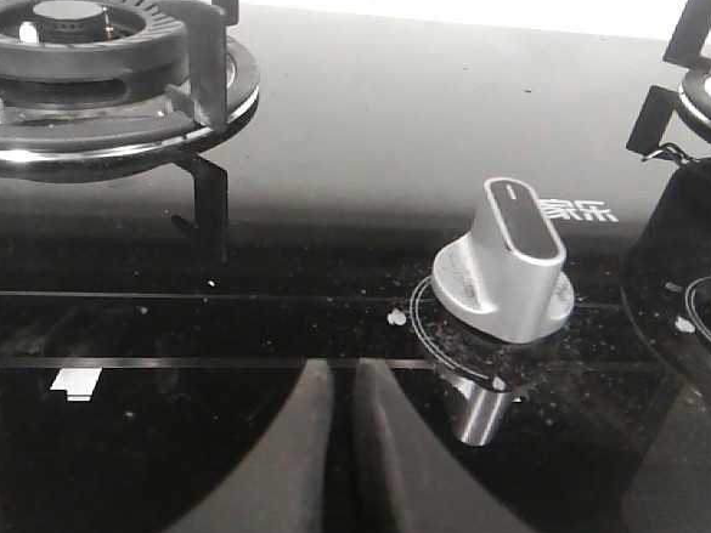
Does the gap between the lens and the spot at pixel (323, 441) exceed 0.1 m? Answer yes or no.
No

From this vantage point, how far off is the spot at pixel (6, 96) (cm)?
26.0

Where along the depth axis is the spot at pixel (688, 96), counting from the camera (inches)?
14.4

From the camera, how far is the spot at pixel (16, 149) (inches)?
9.4

